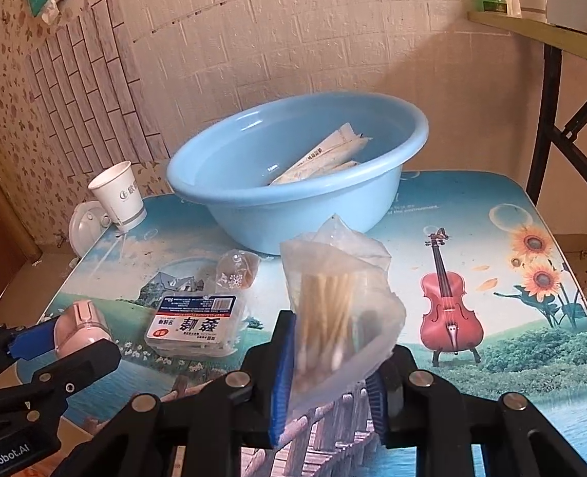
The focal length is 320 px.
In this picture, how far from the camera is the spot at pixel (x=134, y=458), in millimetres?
50 mm

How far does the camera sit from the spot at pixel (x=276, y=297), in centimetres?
25.9 cm

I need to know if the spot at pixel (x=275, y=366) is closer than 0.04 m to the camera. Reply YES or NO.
NO

